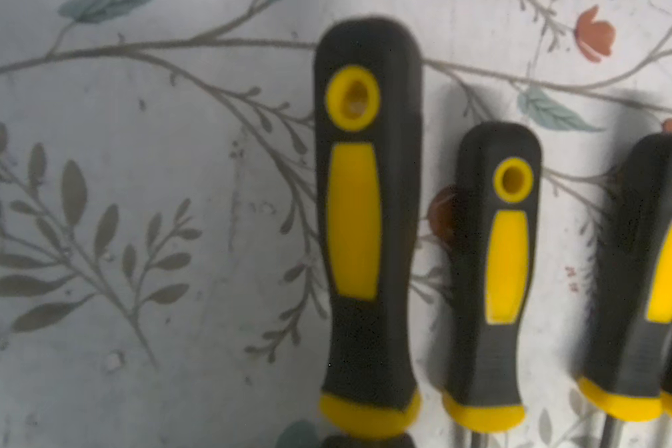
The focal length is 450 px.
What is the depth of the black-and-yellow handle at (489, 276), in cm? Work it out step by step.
True size ≈ 1.6 cm
Edge pixels: (452, 274), (530, 280)
Size in the image = √((530 − 452)² + (280 − 274)²) = 78 px
Distance = focal length × true size ÷ size in the image = 450 × 1.6 ÷ 78 = 9.2 cm
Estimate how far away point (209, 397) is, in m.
0.093
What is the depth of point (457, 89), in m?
0.100
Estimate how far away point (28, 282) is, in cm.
8.6
